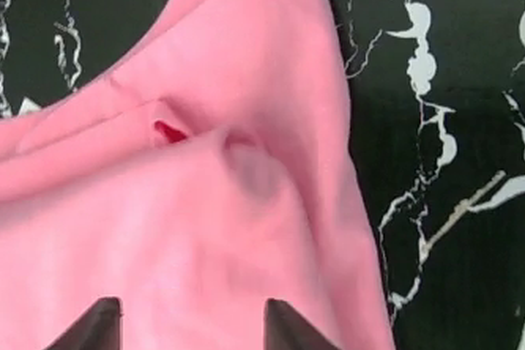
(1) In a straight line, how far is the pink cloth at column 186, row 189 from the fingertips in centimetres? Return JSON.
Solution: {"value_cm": 5}
